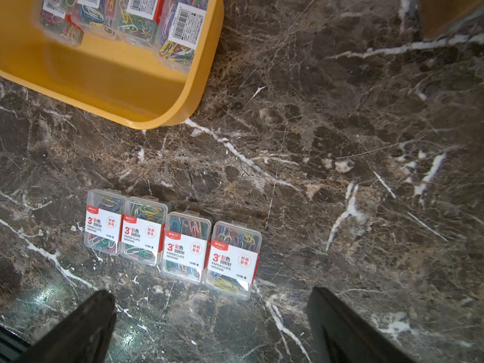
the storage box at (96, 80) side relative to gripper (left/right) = Left.
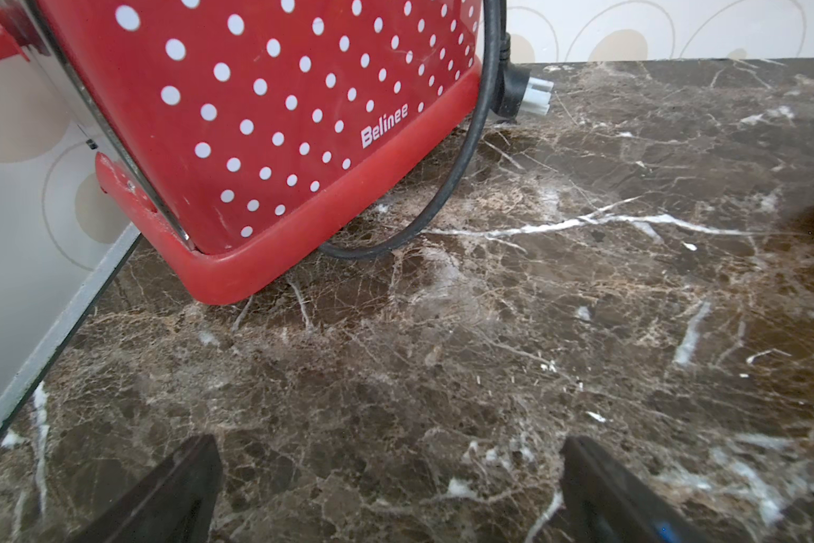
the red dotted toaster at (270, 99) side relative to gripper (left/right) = Left.
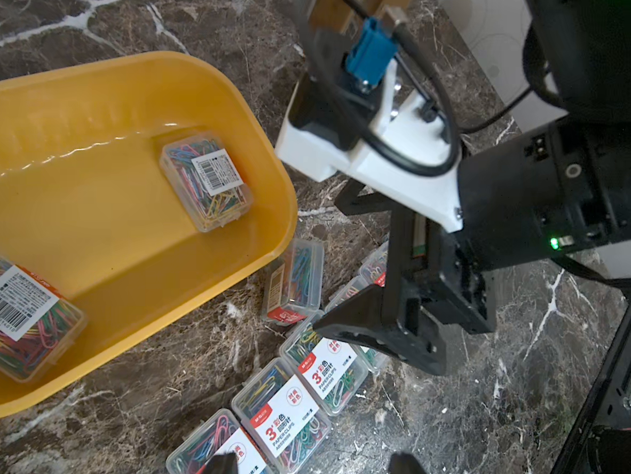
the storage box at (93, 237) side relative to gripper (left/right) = Left.
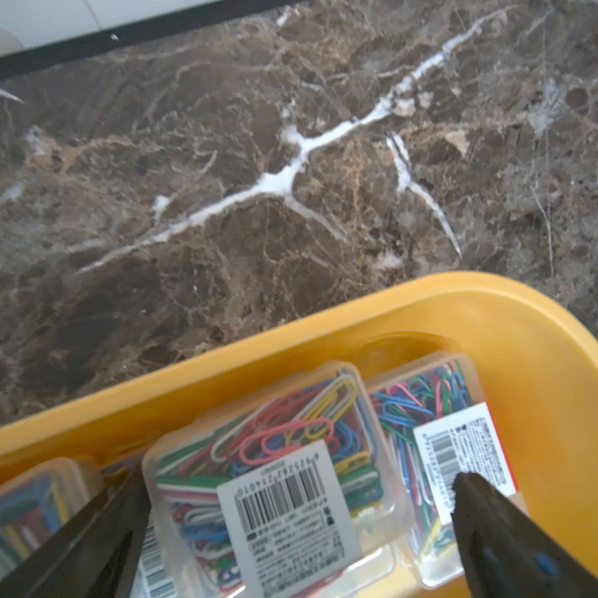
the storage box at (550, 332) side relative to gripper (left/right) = Right.
